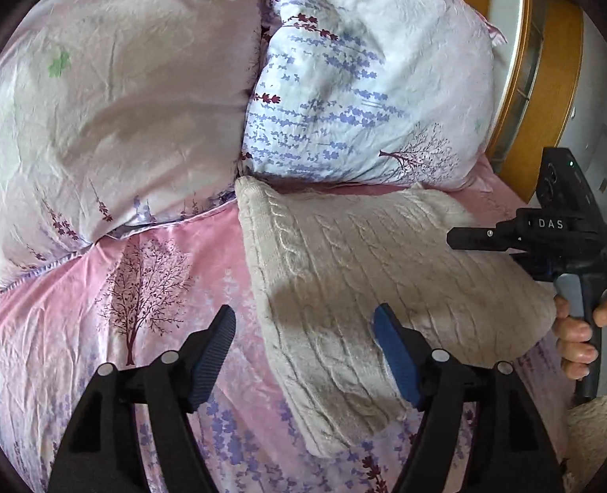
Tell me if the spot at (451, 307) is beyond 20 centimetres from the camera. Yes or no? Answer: no
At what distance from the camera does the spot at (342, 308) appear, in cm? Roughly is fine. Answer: Somewhere near 14 centimetres.
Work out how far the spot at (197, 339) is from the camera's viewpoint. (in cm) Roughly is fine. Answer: Looks like 8 centimetres.
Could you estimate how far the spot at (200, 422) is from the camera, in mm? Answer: Depth: 119 millimetres.
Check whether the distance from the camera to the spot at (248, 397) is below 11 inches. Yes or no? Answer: yes
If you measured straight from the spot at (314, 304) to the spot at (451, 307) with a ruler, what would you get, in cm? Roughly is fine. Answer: Around 10 centimetres, point to point.
